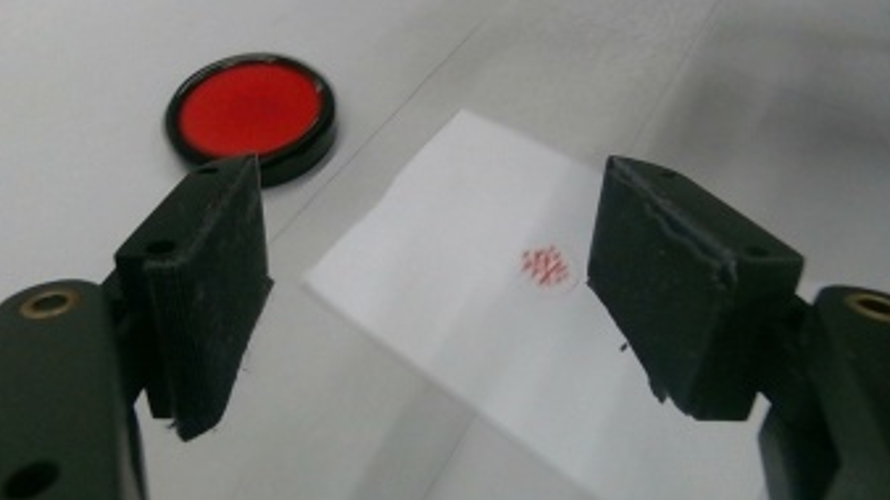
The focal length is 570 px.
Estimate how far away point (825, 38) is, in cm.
27.4
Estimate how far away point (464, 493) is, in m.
0.158
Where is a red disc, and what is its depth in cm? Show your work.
Location: (251, 109)
Opposite edges: (183, 110), (319, 110)
Size in the image = 319 − 183 = 136 px
Real size ≈ 5.5 cm
Depth = focal length × real size / size in the image = 570 × 5.5 / 136 = 23.1 cm
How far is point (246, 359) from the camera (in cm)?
18.1
